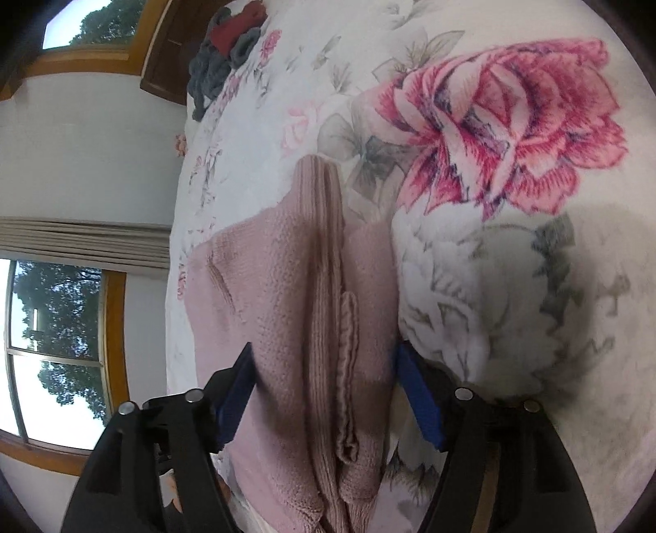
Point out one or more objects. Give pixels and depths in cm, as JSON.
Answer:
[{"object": "sweater", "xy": [279, 328], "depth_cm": 10.0}]

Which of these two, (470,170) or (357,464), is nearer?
(470,170)

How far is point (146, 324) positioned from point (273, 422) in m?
1.63

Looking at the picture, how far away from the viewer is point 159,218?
54.55 inches

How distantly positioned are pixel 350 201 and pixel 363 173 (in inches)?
0.66

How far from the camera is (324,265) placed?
0.369 feet

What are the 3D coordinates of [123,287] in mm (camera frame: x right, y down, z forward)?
(-1289, 51, 1185)

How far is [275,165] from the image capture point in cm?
23.1

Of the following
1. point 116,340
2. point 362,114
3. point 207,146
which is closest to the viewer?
point 362,114

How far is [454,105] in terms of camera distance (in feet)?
0.23

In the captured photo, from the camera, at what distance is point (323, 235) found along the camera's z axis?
11.8 cm

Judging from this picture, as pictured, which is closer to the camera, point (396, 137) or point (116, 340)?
point (396, 137)

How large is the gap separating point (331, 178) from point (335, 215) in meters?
0.03

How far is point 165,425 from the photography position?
0.06 meters

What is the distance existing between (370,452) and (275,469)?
47 millimetres

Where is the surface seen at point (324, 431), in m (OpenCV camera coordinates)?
(-0.002, 0.068, 0.098)

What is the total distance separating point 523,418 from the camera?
5.3cm

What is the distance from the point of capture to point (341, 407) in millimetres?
100
